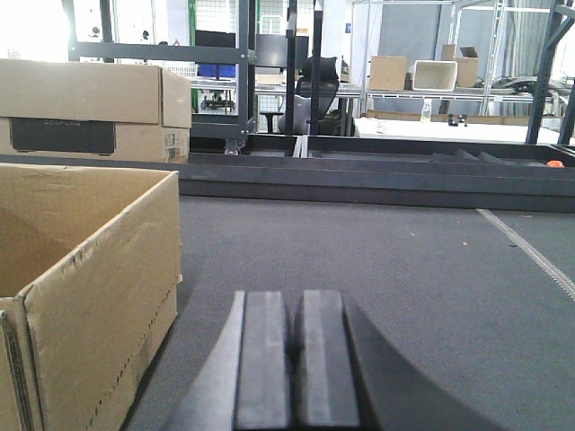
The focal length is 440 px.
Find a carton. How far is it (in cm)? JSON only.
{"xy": [65, 109], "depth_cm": 104.8}
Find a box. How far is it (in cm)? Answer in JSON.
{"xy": [91, 276], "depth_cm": 32.3}
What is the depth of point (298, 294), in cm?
64.3
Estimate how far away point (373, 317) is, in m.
0.591
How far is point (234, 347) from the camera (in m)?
0.088
